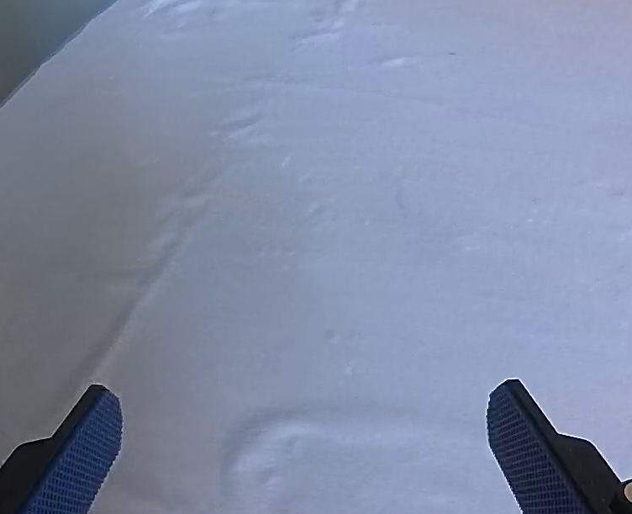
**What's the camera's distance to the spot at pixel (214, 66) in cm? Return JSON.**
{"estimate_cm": 40.0}

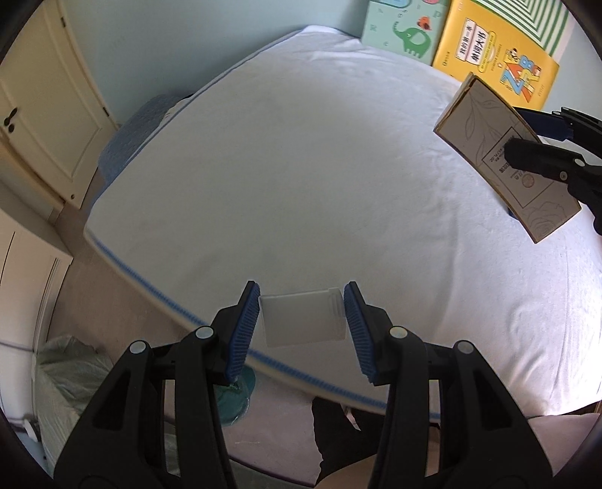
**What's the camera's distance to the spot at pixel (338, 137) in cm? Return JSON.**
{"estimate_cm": 24.3}

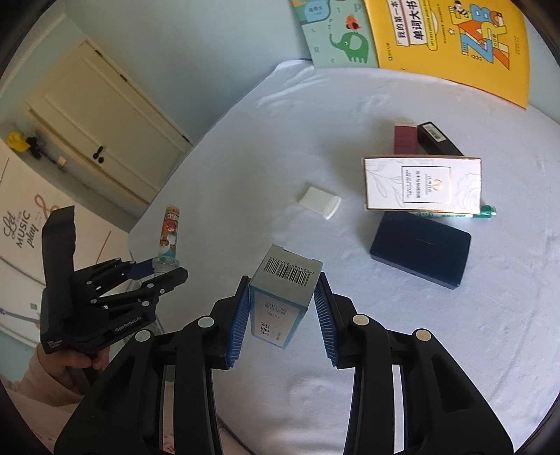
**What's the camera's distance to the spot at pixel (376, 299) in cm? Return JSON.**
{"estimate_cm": 16.9}

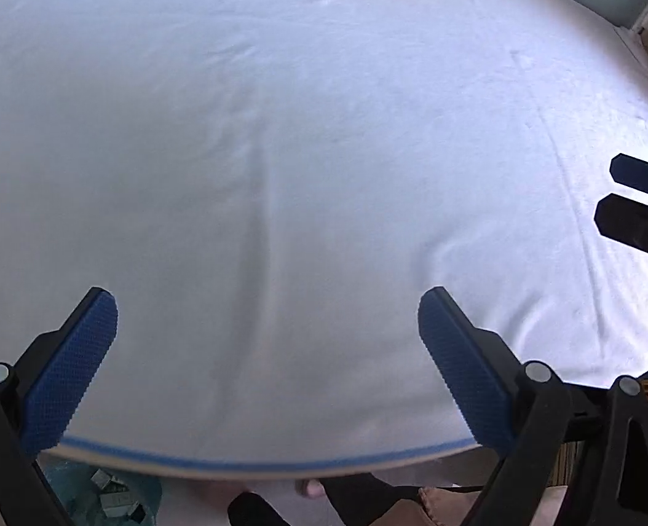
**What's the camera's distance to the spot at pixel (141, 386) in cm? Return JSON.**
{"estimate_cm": 17.4}

